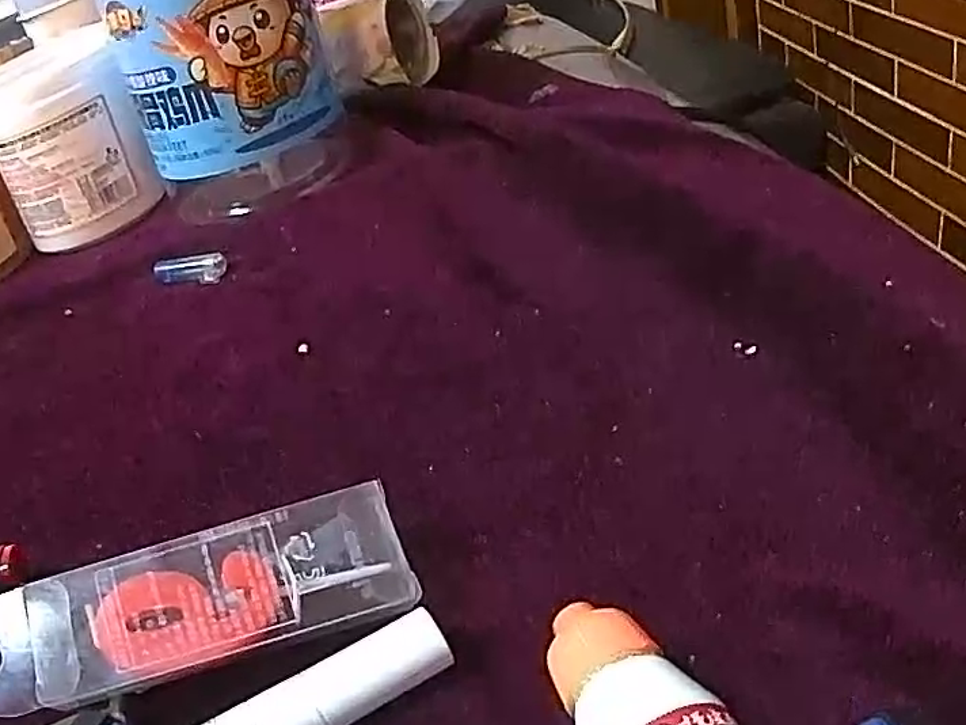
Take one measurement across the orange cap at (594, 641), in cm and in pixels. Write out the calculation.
Real size ~ 1.8 cm
Edge pixels: (549, 670), (631, 618)
Size in the image = sqrt((631 - 549)**2 + (670 - 618)**2) = 97 px
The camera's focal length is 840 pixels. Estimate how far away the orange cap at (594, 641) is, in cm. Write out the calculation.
Distance = focal length * real size / size in the image = 840 * 1.8 / 97 = 15.6 cm
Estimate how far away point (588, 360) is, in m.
0.239
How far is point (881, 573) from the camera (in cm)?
16.7
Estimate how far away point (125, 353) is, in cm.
29.7
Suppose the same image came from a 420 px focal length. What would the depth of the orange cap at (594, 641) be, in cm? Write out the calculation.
Distance = focal length * real size / size in the image = 420 * 1.8 / 97 = 7.8 cm
